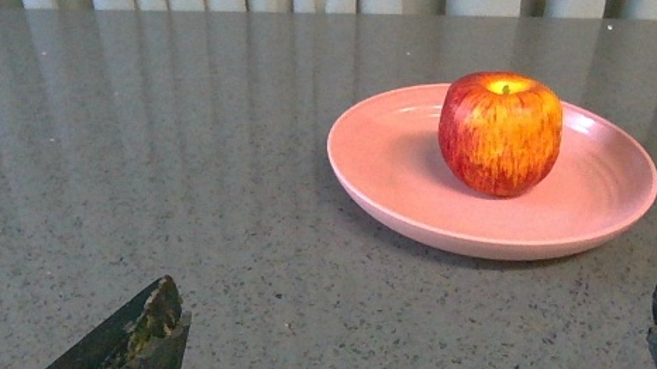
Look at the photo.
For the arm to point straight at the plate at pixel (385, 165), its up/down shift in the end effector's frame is 0.114 meters down.
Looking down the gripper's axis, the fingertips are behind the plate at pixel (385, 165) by 0.240 meters.
